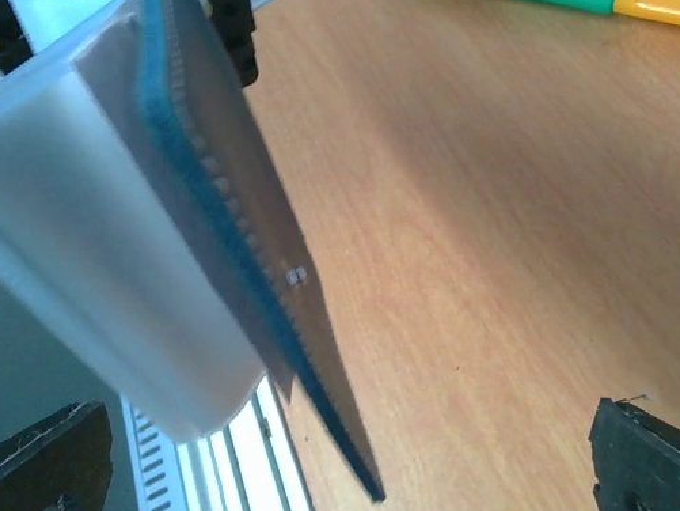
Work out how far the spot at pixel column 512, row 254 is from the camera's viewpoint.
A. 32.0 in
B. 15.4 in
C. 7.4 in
B
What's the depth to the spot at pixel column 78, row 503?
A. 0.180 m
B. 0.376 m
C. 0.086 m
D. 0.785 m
C
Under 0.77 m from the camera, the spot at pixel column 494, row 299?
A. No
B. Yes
B
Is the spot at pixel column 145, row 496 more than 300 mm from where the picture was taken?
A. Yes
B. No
A
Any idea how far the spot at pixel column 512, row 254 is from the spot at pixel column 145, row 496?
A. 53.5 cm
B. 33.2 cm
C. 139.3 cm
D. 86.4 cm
B
